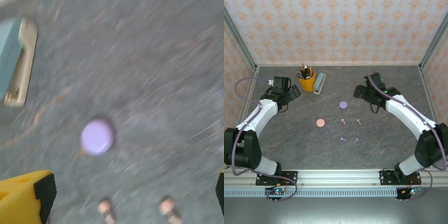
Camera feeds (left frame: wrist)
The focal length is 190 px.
how far left-right is the lilac disc near (96, 136) relative to the hand
(in cm)
Answer:
5.5 to the left
How far ahead of the fingertips is the lilac disc near (96, 136), measured along the gripper's pointing direction in cm? Digits only.
Answer:
15.1
